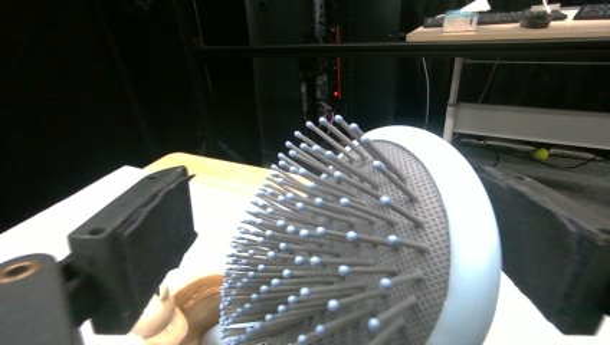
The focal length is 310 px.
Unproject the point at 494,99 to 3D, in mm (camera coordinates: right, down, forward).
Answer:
(973, -372, 1593)

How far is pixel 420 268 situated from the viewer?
7.8 centimetres

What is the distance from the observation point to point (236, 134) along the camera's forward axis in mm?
1495

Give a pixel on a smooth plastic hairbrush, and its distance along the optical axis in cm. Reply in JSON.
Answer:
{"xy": [432, 237], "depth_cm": 7.8}

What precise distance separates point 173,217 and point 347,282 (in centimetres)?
5.2

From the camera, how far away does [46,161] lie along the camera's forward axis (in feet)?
3.307

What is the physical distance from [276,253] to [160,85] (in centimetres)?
141.6

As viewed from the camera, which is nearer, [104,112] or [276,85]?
[104,112]

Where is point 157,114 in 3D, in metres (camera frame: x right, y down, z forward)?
(-0.632, -0.251, 1.344)

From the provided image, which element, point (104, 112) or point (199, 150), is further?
point (199, 150)

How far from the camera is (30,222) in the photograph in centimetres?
42.4

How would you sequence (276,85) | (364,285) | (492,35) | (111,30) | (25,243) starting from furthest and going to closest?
1. (276,85)
2. (111,30)
3. (492,35)
4. (25,243)
5. (364,285)

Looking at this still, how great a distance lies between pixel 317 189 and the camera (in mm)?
104

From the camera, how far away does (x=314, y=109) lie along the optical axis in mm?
1856

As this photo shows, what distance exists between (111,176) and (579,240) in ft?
1.929

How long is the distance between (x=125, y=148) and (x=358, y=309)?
4.528 feet

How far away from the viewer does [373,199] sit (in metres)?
0.091

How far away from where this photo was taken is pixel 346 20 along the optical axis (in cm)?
175.7
